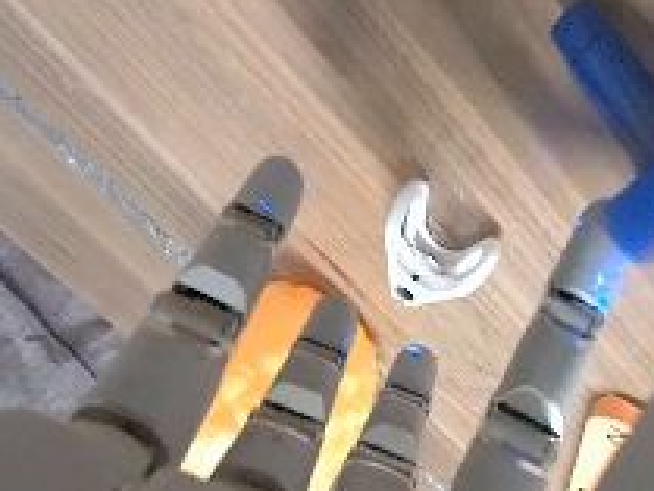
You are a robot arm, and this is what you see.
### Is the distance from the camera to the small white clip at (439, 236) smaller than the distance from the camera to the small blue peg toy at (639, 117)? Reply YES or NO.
NO

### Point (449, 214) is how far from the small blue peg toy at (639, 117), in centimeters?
around 9.1 cm

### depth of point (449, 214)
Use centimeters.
around 22.6 cm

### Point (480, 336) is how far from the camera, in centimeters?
around 26.9 cm

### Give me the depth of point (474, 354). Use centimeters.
around 28.3 cm

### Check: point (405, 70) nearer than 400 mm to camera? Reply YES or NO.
YES

